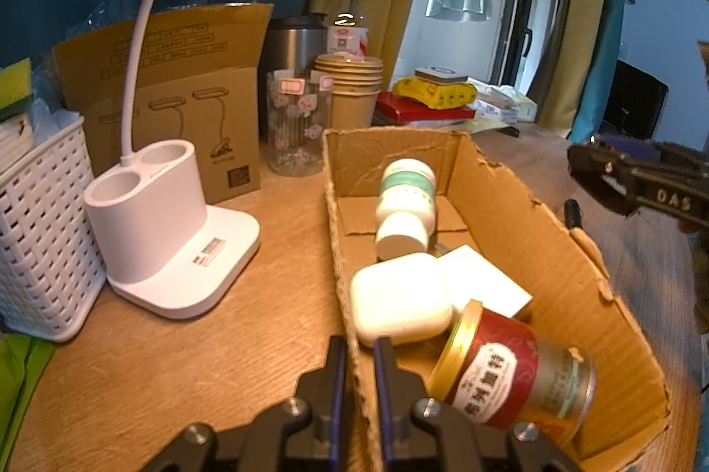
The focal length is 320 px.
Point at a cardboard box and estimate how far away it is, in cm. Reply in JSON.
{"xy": [200, 55], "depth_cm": 16.8}
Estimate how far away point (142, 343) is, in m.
0.150
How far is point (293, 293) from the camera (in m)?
0.193
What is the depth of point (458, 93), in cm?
43.4
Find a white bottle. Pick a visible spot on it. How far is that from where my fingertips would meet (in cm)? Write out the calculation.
Where the fingertips would meet: pixel (356, 350), depth ≈ 13.1 cm
White bottle: pixel (405, 208), depth ≈ 20.1 cm
Forward = object depth - fingertip depth = 20.1 - 13.1 = 7.0 cm
Right of the fingertips ≈ 3.2 cm
Down from the fingertips ≈ -7.3 cm
Distance = √(forward² + right² + down²) = √(7.0² + 3.2² + (-7.3)²) = 10.6 cm
